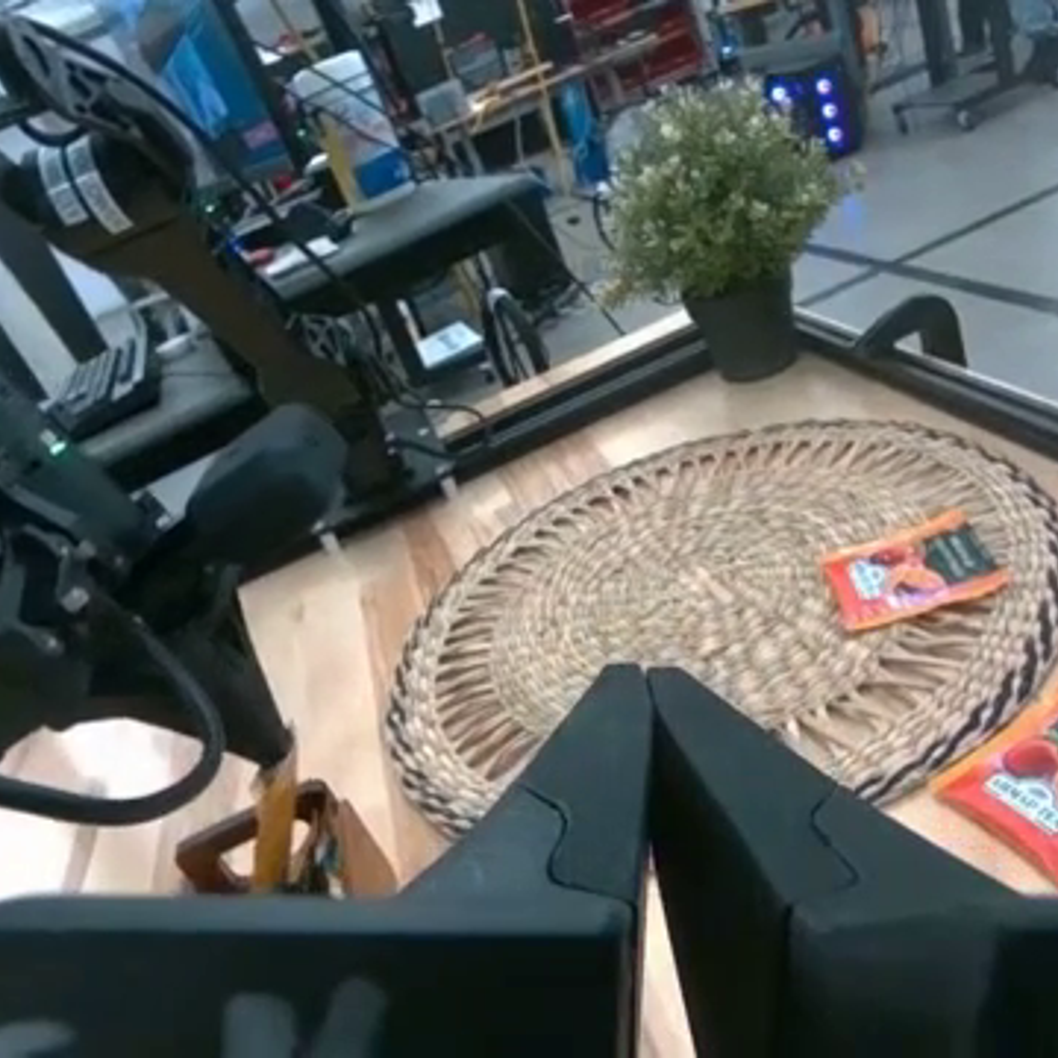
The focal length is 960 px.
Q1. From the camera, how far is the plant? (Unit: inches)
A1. Roughly 25.8 inches.

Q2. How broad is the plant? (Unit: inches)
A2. Approximately 5.5 inches.

